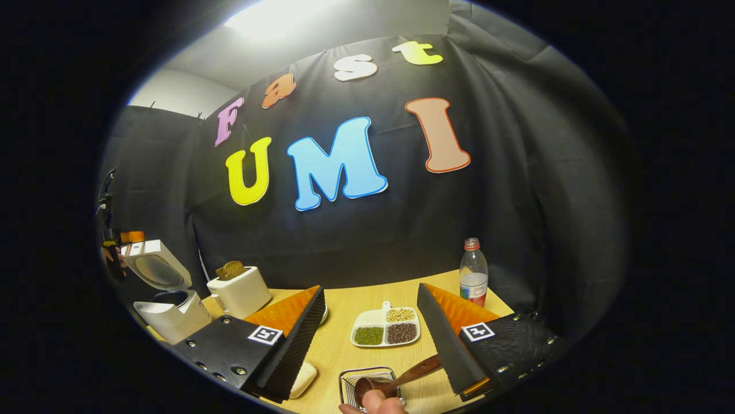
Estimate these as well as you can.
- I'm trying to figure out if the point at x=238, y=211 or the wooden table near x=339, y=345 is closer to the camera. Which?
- the wooden table near x=339, y=345
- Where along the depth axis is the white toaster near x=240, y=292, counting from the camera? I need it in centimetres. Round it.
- 44 centimetres
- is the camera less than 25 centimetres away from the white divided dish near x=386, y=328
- no
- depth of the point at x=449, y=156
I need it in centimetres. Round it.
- 51 centimetres
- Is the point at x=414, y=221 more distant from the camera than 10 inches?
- yes
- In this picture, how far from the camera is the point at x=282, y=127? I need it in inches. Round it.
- 25 inches
